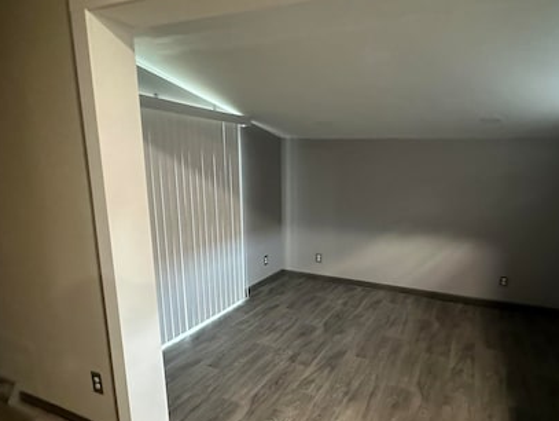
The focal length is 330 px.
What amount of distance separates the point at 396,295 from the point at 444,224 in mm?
999

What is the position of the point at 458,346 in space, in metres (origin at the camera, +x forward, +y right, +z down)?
(2.57, 1.54, 1.17)

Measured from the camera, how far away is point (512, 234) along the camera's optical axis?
315 centimetres

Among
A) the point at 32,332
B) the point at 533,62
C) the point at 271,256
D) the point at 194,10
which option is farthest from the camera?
the point at 271,256

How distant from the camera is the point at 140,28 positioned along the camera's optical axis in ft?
5.36

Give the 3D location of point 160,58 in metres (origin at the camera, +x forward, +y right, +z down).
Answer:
(2.55, -0.79, -1.04)

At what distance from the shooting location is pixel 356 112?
9.47 feet

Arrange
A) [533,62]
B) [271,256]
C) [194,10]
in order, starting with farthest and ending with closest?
1. [271,256]
2. [533,62]
3. [194,10]

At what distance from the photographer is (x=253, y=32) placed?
189 cm

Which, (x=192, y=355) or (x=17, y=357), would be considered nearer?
(x=17, y=357)

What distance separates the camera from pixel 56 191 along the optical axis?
1721mm

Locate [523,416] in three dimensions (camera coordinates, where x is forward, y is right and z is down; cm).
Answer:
(174, 150, 127)

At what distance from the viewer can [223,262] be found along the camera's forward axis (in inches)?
139

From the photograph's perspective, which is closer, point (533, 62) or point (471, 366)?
point (533, 62)

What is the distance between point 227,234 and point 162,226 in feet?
2.77

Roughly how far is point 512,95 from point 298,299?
2.82 m

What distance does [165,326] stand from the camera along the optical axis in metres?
2.87

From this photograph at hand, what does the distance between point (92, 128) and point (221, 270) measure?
87.1 inches

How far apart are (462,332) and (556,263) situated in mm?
1303

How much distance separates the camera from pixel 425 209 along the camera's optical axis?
142 inches

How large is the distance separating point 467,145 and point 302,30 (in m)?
2.43

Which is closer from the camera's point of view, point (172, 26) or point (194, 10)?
point (194, 10)

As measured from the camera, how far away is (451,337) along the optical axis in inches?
106
